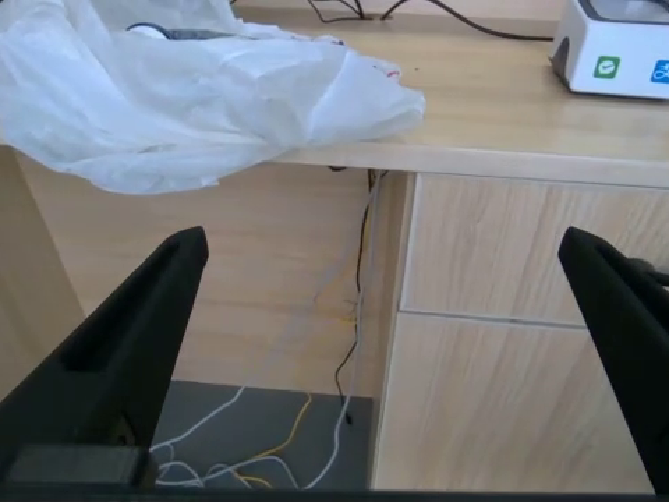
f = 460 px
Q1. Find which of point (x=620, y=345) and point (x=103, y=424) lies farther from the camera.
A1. point (x=620, y=345)

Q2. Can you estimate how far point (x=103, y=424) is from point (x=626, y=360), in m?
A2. 0.105 m

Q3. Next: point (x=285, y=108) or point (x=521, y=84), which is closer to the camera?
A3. point (x=285, y=108)

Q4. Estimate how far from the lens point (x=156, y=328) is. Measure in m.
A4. 0.096 m

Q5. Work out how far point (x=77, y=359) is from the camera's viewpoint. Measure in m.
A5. 0.084 m

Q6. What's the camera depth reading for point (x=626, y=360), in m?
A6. 0.097 m

